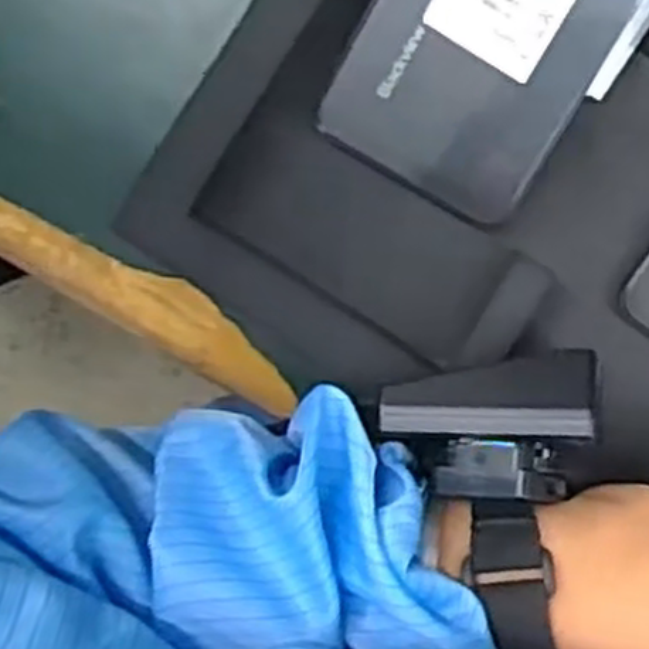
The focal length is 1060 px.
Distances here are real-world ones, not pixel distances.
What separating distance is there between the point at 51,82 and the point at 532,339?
202 mm

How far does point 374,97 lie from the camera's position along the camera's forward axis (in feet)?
1.173

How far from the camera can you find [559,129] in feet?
1.148

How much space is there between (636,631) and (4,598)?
0.174 meters

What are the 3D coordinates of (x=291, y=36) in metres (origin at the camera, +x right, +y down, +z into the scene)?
(-0.010, -0.096, 0.355)

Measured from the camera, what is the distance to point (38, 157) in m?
0.407

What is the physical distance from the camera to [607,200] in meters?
0.364

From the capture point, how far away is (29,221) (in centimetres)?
40.6

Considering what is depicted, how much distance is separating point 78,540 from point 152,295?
11.5 centimetres

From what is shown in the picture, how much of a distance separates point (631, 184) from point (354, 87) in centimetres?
10.3

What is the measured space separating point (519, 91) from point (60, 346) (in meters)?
0.819

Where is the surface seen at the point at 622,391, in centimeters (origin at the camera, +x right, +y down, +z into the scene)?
(10.5, 2.4, 36.3)

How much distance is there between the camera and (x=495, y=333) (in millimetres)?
352

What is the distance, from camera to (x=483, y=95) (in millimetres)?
351

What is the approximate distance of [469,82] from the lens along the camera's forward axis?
0.351m

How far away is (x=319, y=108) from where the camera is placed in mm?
360

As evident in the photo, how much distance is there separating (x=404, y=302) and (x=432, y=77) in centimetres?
7.8

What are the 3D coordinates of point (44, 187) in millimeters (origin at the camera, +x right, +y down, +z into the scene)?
(-100, -51, 406)
